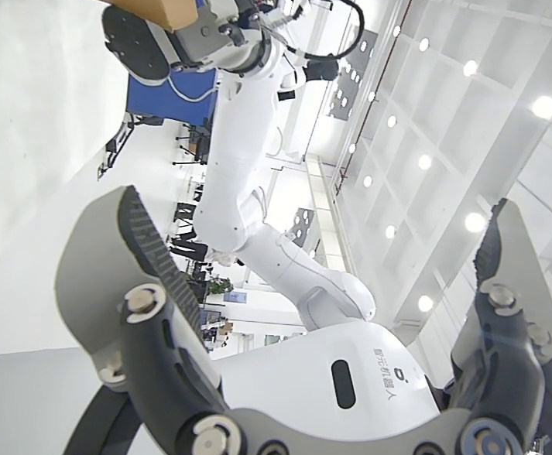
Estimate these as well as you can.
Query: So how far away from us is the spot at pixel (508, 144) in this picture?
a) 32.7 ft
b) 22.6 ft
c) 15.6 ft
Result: c
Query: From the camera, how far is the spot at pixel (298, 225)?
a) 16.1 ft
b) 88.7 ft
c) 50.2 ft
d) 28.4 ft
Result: d
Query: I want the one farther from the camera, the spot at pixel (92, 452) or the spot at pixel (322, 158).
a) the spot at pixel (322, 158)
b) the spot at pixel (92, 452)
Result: a
